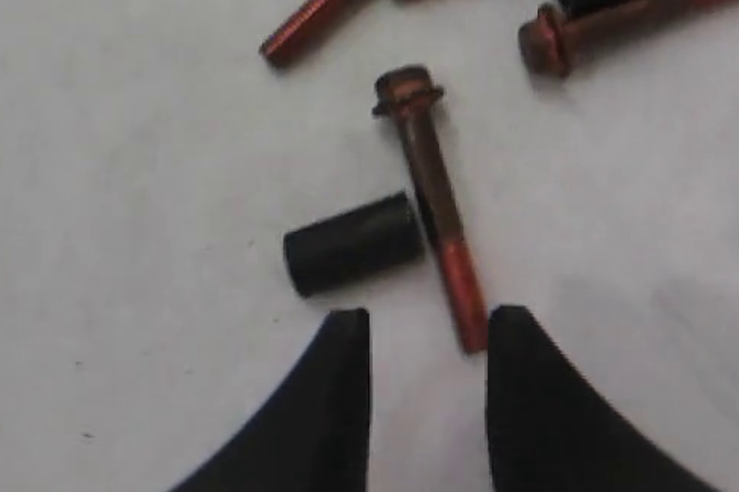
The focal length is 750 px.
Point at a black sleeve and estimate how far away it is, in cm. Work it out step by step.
Position in the image: (356, 244)
Edges: (288, 269), (417, 222)
Span in the image = √((417 − 288)² + (269 − 222)²) = 137 px
Actual span ≈ 3.5 cm
Distance from the camera = focal length × actual span ÷ span in the image = 750 × 3.5 ÷ 137 = 19.2 cm
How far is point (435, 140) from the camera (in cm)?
19.8
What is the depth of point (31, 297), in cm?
20.2
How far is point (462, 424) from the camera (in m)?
0.193
